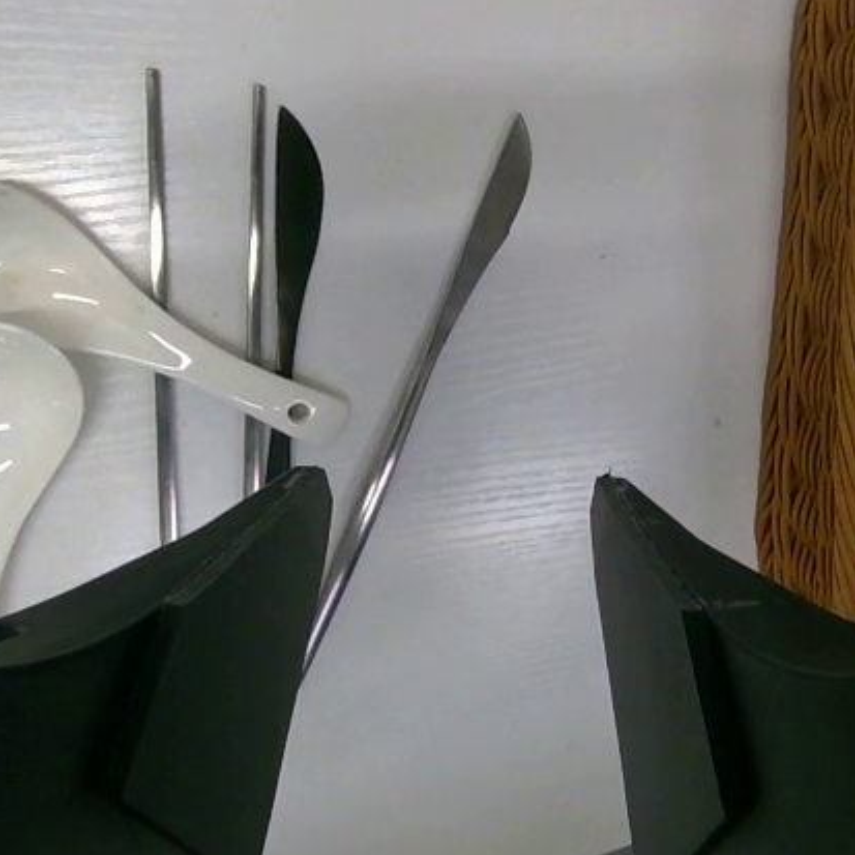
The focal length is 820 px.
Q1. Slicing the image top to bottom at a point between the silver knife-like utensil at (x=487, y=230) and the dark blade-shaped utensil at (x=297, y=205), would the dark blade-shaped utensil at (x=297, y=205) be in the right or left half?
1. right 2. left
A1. 2

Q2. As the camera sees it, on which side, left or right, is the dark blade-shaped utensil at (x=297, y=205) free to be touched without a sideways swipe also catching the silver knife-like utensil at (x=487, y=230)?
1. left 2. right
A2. 1

